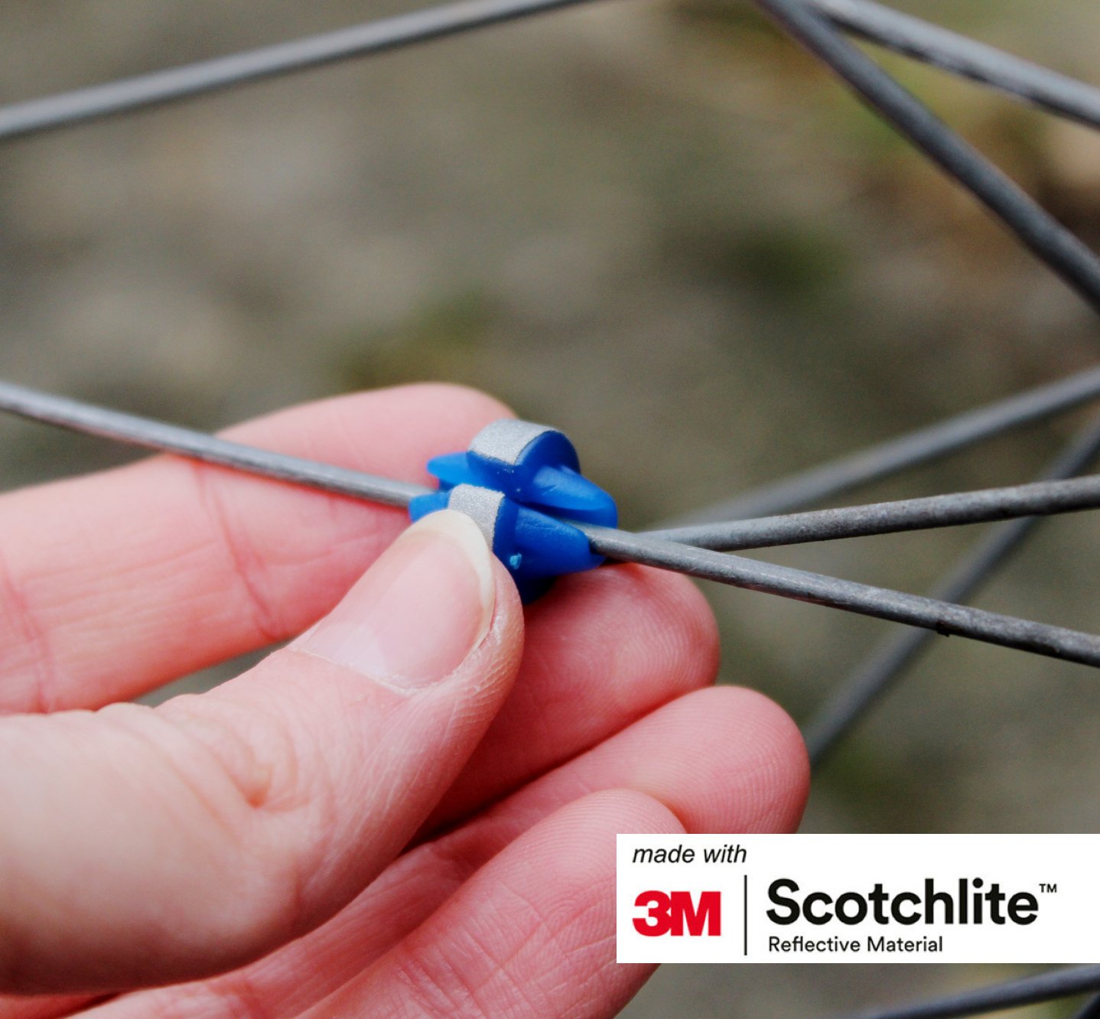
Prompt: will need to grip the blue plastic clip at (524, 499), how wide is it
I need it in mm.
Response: approximately 10 millimeters

